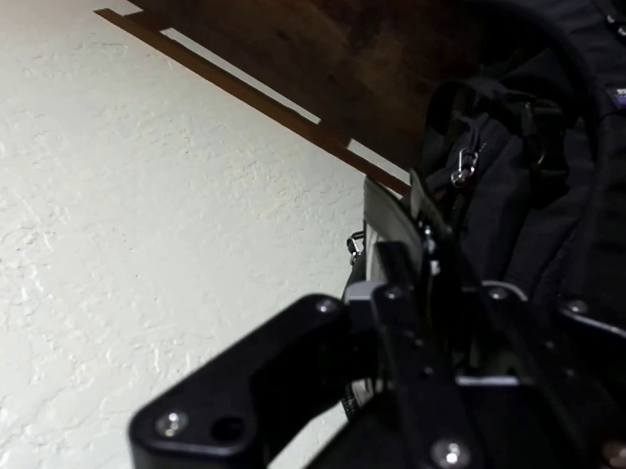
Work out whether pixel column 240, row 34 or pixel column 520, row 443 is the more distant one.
Pixel column 240, row 34 sits farther back.
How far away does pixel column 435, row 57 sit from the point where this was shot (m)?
It's about 0.482 m away.
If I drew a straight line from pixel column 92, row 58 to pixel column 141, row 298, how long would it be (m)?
I'd say 0.293 m.
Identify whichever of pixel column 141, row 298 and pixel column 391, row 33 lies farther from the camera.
Farther: pixel column 391, row 33
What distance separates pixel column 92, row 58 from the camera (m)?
0.469 m from the camera.
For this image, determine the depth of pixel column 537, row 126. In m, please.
About 0.294 m.
